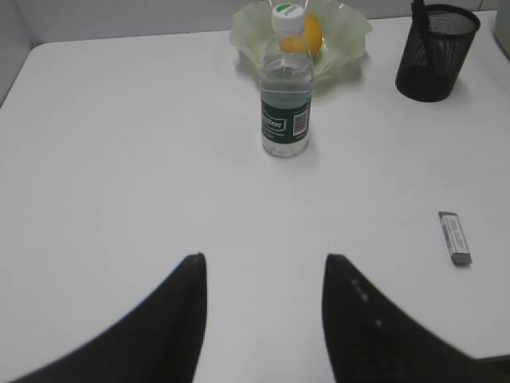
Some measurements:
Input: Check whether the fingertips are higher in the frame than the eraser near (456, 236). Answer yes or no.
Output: no
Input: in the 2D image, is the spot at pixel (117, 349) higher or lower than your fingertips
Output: lower
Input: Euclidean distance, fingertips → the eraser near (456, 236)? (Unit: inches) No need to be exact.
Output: 13
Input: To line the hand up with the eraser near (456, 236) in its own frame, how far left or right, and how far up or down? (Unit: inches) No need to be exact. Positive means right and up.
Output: (8, -5)
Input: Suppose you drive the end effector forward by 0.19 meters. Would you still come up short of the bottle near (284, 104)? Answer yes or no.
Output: yes
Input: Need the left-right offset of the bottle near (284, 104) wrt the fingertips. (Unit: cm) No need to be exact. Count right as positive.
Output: 3
